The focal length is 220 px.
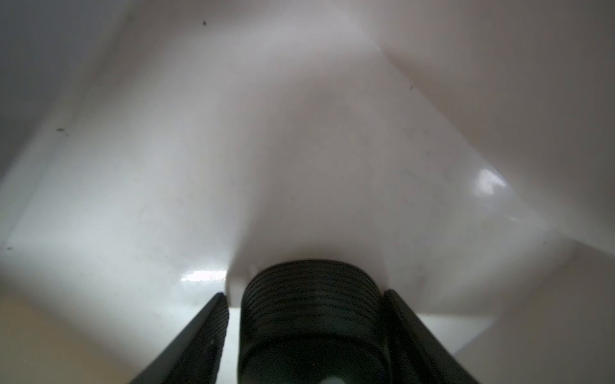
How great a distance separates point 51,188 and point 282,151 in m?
0.090

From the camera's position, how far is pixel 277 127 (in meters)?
0.078

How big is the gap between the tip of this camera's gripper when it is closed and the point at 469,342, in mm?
79

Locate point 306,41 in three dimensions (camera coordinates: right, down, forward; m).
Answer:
(0.002, -0.045, 0.070)

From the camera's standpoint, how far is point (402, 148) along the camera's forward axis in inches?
3.16

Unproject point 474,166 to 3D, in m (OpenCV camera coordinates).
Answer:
(0.066, -0.007, 0.081)

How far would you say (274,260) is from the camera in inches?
3.59

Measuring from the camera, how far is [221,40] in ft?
0.231

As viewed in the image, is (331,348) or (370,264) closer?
(331,348)

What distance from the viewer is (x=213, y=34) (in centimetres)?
7.0

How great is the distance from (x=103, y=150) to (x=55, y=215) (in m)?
0.034

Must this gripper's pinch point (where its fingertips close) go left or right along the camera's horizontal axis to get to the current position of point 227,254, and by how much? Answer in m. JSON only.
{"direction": "left", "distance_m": 0.031}

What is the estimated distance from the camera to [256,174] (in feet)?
0.272

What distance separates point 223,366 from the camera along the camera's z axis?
105 millimetres

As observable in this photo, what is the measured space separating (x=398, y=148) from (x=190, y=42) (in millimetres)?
80

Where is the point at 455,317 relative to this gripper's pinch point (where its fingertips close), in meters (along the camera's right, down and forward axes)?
(0.069, 0.004, 0.001)

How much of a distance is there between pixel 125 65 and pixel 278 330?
9.7cm

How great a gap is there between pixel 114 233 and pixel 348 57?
0.360ft

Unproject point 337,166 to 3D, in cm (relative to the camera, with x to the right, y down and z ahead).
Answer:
(1.4, -0.7, 8.2)

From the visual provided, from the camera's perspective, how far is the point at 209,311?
0.260 ft

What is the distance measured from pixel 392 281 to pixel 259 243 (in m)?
0.060

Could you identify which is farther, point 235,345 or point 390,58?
point 235,345

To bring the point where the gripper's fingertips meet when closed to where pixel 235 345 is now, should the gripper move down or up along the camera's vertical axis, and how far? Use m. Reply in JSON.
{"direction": "down", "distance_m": 0.019}

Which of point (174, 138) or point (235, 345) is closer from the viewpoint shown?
point (174, 138)

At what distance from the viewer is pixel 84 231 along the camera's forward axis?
0.087 m
